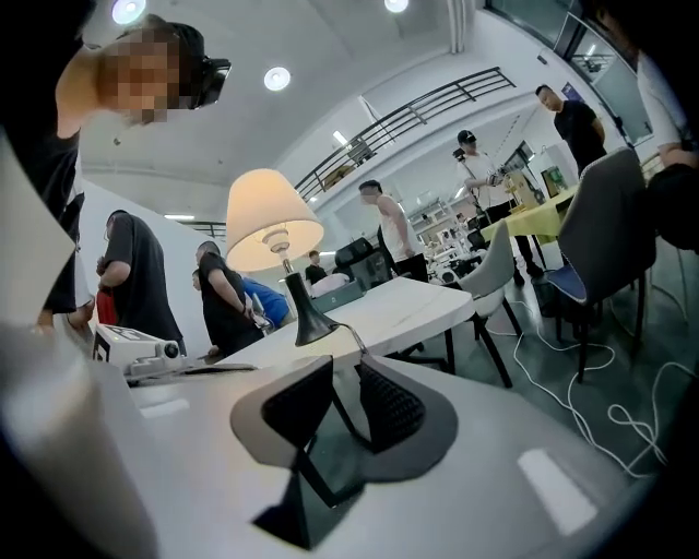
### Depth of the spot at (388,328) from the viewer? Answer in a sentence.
From the viewpoint of this photo, the spot at (388,328) is 0.18 meters away.

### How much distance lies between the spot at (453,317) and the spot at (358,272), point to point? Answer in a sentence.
The spot at (453,317) and the spot at (358,272) sit about 1.32 meters from each other.

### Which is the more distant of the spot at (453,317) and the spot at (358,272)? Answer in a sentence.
Checking the spot at (453,317) against the spot at (358,272), the farther from the camera turns out to be the spot at (358,272).

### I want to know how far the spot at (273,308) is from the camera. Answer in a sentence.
The z-distance from the camera to the spot at (273,308) is 1.57 meters.

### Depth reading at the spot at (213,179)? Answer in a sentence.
The distance from the camera to the spot at (213,179) is 3.81 meters.

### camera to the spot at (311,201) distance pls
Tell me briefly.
The scene depth at the spot at (311,201) is 3.89 meters.

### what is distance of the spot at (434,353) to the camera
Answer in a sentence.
From the lens, the spot at (434,353) is about 1.19 meters away.

